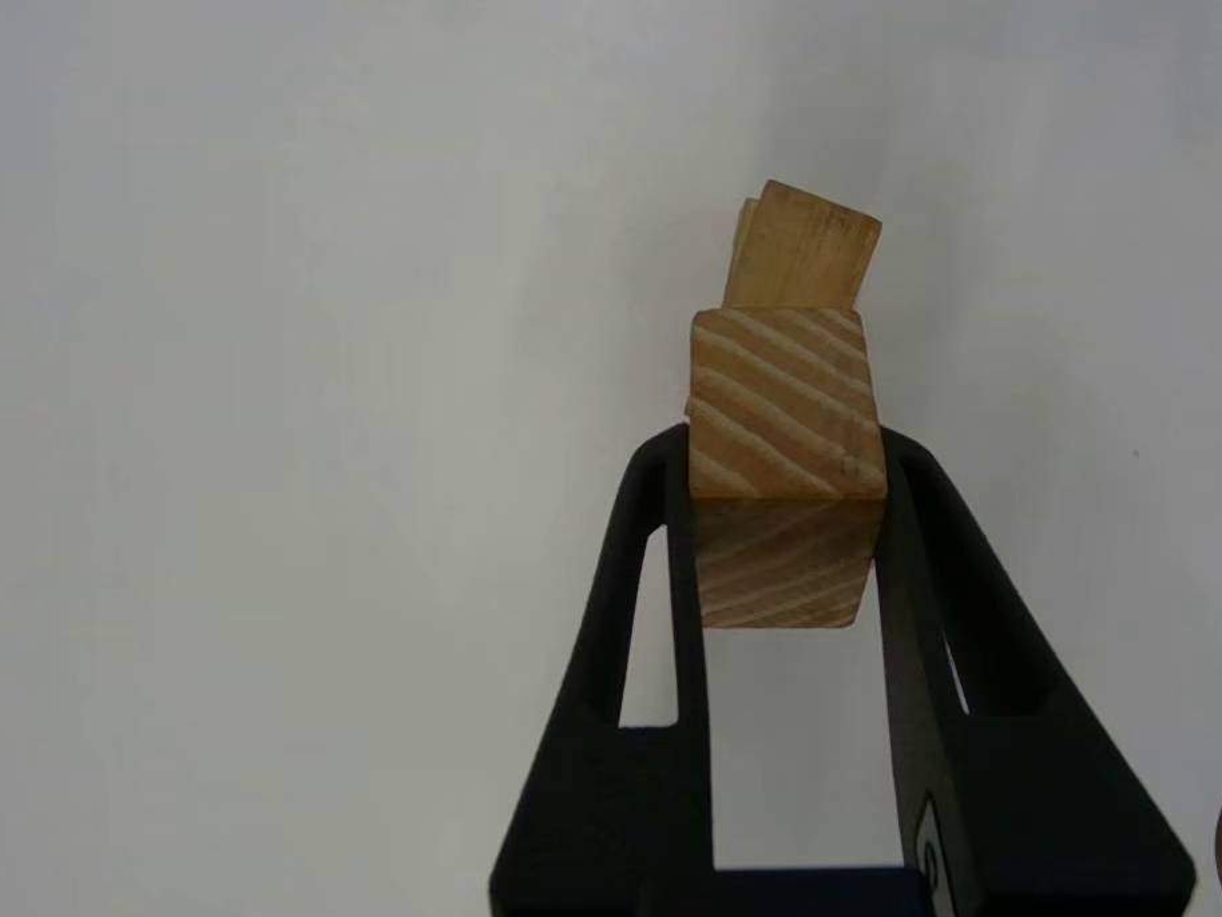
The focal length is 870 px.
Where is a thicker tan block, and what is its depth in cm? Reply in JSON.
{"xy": [785, 443], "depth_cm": 11.3}
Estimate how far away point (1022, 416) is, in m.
0.259
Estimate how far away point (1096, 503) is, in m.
0.266
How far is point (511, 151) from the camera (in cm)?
23.5
